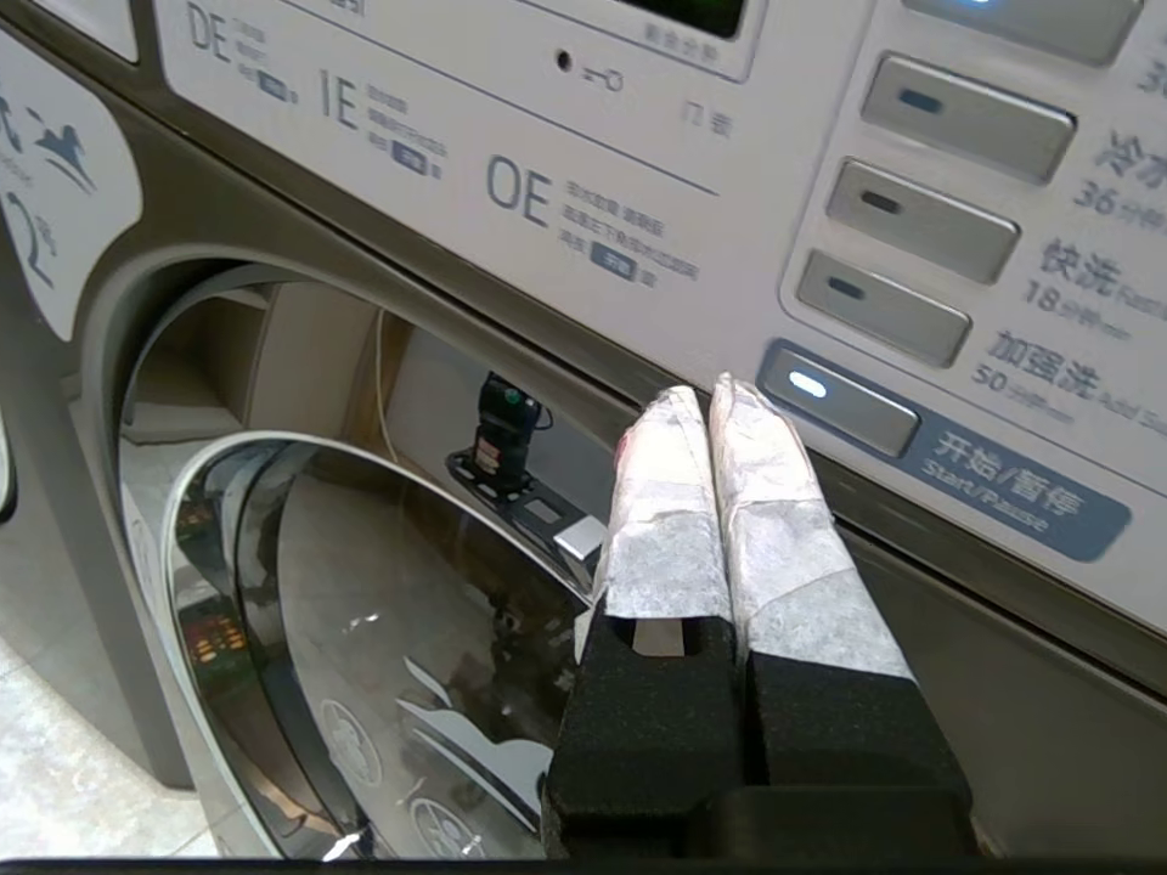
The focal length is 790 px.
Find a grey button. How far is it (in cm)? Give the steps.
Location: (964, 117)
Opposite edges: (873, 84), (1063, 151)
Size in pixels = sqrt((1063 - 873)^2 + (151 - 84)^2) = 201 px
Real size: about 2.9 cm
Distance from the camera = focal length * real size / size in pixels = 790 * 2.9 / 201 = 11.4 cm
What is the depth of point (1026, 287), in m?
0.119
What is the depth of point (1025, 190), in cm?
11.3
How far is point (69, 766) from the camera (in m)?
0.926
